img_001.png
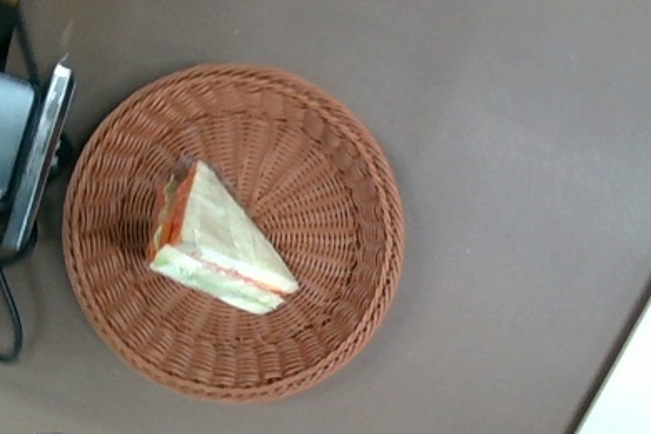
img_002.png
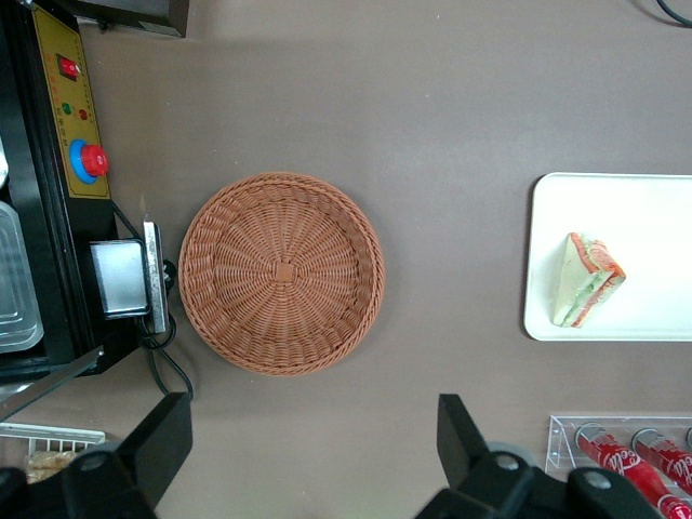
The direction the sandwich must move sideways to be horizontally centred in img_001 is right.
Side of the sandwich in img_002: right.
